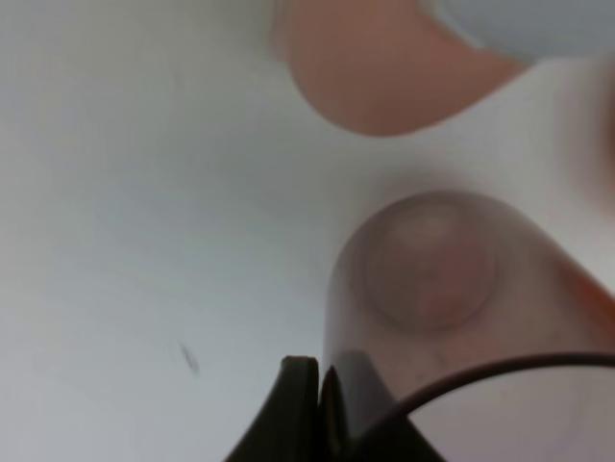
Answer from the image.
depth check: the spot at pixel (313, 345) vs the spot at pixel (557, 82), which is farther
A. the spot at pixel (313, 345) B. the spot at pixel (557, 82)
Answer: A.
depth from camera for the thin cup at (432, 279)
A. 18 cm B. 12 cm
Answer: A.
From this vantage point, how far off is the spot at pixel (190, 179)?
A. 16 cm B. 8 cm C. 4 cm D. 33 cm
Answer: A.
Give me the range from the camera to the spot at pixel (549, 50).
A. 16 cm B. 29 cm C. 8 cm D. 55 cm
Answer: A.
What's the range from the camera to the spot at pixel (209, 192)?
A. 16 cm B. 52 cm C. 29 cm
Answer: A.
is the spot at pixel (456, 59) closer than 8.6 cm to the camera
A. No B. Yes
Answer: A.
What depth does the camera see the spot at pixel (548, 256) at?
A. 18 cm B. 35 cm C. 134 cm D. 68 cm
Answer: A.
